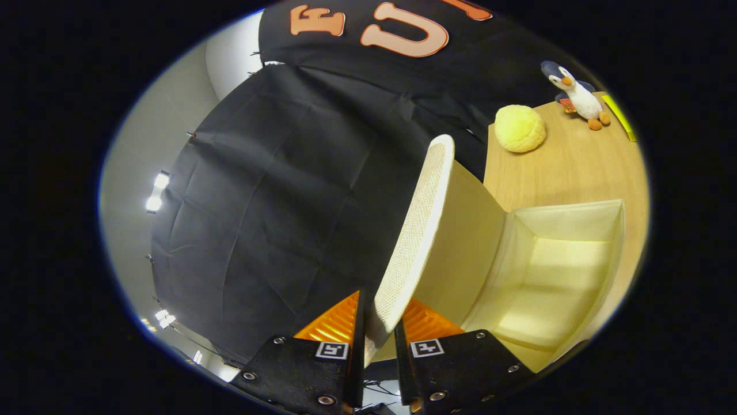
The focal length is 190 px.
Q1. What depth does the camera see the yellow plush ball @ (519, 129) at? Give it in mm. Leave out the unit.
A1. 364

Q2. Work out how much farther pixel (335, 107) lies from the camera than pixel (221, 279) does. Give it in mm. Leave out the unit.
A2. 187

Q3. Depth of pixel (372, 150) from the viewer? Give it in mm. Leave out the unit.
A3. 829

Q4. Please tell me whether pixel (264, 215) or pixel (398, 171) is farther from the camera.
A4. pixel (398, 171)

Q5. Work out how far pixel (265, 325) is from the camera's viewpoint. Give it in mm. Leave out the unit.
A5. 640

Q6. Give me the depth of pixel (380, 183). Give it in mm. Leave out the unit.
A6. 838

